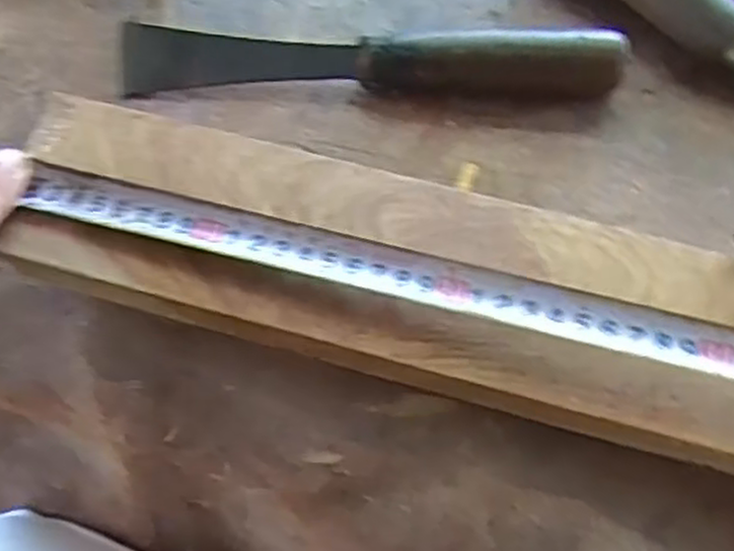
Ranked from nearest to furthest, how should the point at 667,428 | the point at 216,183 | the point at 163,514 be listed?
the point at 667,428, the point at 216,183, the point at 163,514

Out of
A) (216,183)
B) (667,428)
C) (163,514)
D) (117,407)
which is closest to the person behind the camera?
(667,428)

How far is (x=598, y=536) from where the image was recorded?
34.0cm

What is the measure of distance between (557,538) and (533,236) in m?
0.138

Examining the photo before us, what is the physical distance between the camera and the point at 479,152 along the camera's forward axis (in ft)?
1.191

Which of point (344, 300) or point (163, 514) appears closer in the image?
point (344, 300)

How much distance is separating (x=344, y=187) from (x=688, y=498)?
0.188 m

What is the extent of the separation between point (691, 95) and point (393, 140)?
14.9cm

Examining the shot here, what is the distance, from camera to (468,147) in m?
0.364

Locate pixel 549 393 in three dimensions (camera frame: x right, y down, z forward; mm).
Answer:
(69, 45, 292)

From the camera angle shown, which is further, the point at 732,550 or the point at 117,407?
the point at 117,407

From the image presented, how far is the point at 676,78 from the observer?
0.381 m

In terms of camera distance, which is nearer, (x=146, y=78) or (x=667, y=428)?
(x=667, y=428)

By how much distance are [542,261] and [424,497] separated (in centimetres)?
12.6

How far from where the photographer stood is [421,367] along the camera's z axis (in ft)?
0.968

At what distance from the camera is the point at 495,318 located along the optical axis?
29.4cm

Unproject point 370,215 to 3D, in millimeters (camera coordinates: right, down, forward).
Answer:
(1, -25, 319)

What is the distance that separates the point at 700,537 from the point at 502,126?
199 millimetres

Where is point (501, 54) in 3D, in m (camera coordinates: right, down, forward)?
(0.063, -0.103, 0.360)

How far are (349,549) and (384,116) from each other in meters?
0.212

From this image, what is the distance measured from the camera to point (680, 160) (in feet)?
1.201

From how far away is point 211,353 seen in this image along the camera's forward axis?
1.113ft

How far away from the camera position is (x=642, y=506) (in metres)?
0.322
